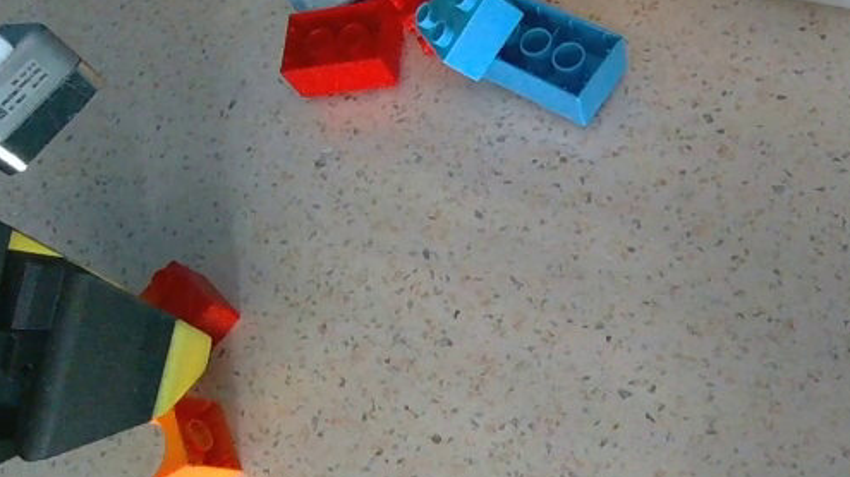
Imagine a barrier running down the left edge of the frame. Which would be nearer to it sideways, the light blue brick located at (562, 62) or the red lego located at (340, 47)? Return JSON. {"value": "the red lego"}
If someone blew on the light blue brick located at (562, 62) from the side facing away from the middle of the photo, which way would it drift in the image, left or right? Return JSON. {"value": "left"}
